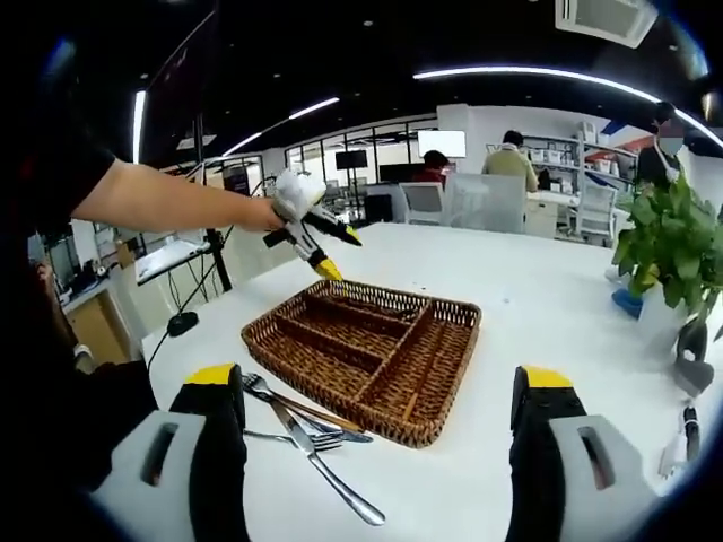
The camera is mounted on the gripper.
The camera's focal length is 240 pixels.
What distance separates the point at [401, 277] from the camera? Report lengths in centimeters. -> about 64.8 cm
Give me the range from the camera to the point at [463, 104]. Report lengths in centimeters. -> about 419.4 cm
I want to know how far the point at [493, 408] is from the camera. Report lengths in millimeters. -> about 248 mm
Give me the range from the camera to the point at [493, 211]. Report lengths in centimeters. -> about 110.8 cm
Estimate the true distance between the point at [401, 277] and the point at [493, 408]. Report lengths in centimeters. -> about 43.8 cm
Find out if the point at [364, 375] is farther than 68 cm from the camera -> no
